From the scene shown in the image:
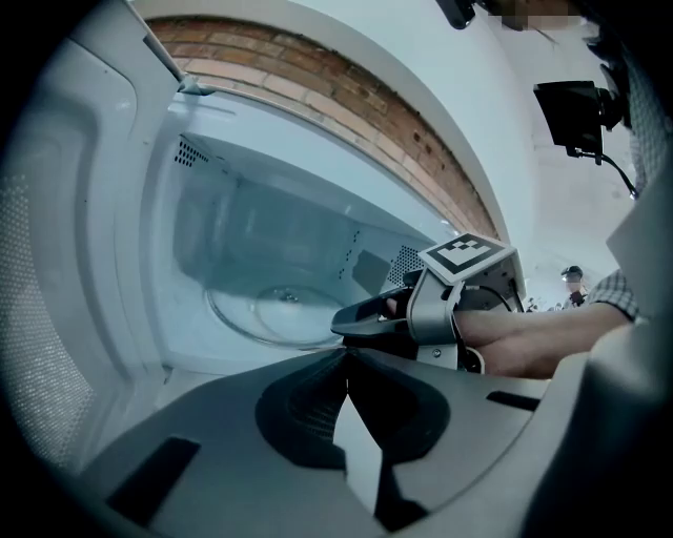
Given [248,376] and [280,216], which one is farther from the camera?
[280,216]

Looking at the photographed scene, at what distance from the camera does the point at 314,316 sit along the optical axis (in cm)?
27.5

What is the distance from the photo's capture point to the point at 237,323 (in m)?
0.182

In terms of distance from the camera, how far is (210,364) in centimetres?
13.1

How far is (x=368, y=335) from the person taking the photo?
4.89 inches

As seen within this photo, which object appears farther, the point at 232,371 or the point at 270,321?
the point at 270,321

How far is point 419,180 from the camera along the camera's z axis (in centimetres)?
52.3

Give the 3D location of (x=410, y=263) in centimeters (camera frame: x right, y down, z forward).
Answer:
(11.1, -0.8, 24.4)

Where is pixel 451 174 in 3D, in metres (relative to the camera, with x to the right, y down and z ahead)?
(0.504, -0.430, 0.583)

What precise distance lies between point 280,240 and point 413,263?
0.921 feet

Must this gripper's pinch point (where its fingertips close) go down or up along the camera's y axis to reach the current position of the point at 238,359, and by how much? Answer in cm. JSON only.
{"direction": "down", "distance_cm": 5.0}

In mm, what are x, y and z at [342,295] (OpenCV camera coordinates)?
(2, 65, 374)

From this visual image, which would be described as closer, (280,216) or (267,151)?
(267,151)

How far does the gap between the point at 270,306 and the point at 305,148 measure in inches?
9.19

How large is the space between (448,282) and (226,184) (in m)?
0.331

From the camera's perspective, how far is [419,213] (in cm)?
14.0

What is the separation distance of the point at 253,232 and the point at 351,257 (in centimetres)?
23.4

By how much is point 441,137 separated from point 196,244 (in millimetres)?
808

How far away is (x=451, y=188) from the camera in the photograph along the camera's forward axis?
0.611 m

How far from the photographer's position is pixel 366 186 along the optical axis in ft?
0.356

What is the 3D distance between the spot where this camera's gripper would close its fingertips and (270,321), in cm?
15.8

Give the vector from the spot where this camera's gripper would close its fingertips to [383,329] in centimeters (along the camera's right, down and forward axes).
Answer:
(2.5, -0.5, 0.9)

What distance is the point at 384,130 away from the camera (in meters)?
0.404

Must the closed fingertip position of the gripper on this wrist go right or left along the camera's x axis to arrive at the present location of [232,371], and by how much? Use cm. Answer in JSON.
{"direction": "left", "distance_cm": 13.4}

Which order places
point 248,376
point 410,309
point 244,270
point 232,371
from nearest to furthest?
point 248,376 < point 410,309 < point 232,371 < point 244,270

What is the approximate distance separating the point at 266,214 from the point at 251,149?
26.4 cm

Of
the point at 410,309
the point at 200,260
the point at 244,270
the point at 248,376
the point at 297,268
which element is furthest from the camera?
the point at 297,268
